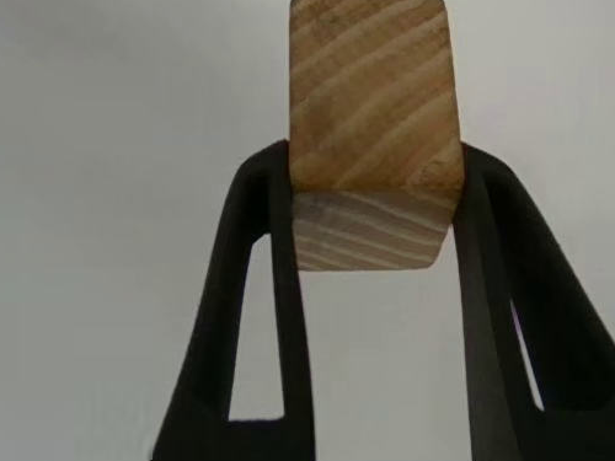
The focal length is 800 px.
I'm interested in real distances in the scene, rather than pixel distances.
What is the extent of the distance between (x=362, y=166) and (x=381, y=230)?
0.016 metres

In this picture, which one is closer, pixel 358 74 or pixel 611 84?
pixel 358 74

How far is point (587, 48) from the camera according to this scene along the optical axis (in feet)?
0.957

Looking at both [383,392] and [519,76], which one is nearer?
[519,76]

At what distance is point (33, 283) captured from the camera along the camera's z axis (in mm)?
284

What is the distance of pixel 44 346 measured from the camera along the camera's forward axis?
0.294 metres

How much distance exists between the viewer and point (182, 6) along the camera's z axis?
0.261m

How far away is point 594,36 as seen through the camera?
0.953ft

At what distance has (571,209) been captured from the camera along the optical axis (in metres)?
0.314

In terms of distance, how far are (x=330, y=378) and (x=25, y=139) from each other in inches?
5.80

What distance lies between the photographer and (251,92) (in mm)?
275

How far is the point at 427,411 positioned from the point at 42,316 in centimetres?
15.9

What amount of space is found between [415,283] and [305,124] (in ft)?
0.652

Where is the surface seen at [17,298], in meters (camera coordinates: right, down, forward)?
(-0.103, 0.024, 0.285)

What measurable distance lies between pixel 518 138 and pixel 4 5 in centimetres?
18.6

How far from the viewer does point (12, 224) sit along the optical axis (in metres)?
0.276

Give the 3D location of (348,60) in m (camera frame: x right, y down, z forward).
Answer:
(0.007, -0.027, 0.124)

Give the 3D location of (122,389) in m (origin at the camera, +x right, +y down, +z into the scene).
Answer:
(-0.070, 0.060, 0.305)

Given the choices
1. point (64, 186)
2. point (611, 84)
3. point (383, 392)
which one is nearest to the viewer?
point (64, 186)

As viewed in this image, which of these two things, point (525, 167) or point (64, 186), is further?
point (525, 167)

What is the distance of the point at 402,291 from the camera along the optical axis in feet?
1.026

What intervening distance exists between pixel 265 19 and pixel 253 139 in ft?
0.138

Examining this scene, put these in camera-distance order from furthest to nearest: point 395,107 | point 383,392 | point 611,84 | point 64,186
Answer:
point 383,392 → point 611,84 → point 64,186 → point 395,107
